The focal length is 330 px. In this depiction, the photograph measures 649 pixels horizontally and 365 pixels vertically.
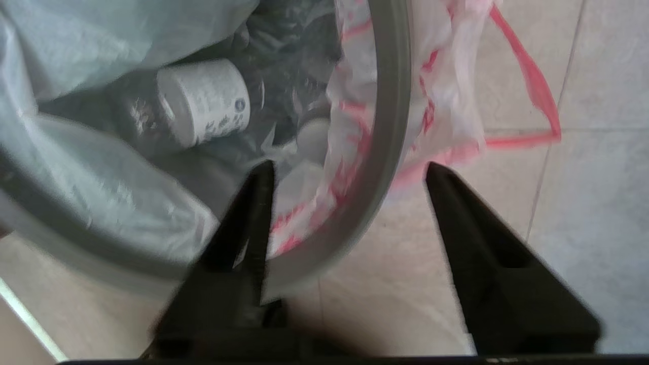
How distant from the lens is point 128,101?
20.9 cm

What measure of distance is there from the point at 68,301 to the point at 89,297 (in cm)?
6.9

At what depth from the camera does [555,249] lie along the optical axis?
45.0 centimetres

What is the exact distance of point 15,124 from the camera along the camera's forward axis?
188mm

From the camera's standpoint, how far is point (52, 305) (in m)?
0.751

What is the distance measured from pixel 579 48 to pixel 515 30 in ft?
0.227

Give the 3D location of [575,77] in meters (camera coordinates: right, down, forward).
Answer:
(0.273, -0.115, 0.352)

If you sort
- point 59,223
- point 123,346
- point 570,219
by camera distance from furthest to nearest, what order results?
point 123,346, point 570,219, point 59,223

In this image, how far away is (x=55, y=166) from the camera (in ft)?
0.602

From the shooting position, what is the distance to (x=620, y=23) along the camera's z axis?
32.3 centimetres

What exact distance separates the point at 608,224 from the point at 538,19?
0.281 metres

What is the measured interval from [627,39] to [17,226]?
530 millimetres

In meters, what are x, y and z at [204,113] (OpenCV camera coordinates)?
(-0.091, -0.053, 0.246)

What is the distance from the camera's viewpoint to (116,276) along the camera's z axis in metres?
0.184

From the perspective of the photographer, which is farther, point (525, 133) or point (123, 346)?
point (123, 346)

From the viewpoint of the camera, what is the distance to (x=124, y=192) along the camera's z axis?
7.73 inches

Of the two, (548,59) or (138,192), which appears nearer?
(138,192)

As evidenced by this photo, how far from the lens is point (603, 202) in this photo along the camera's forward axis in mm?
408

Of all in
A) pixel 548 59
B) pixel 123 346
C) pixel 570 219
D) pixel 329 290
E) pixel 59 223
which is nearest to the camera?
pixel 59 223

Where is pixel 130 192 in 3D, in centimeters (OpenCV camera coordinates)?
(-11.8, 0.6, 19.7)

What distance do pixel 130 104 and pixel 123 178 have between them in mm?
50

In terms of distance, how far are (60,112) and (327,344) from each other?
22.16 inches
